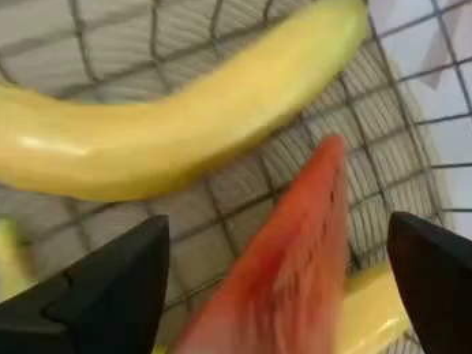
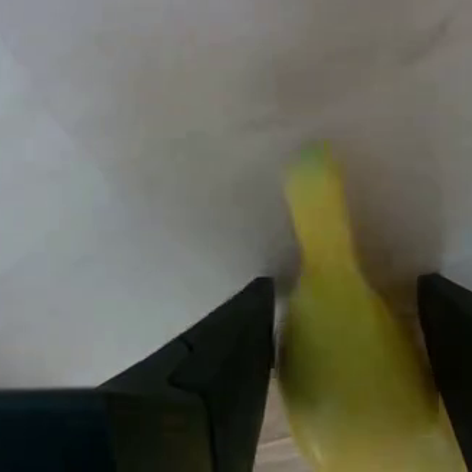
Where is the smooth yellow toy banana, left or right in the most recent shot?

right

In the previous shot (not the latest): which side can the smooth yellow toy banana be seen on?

left

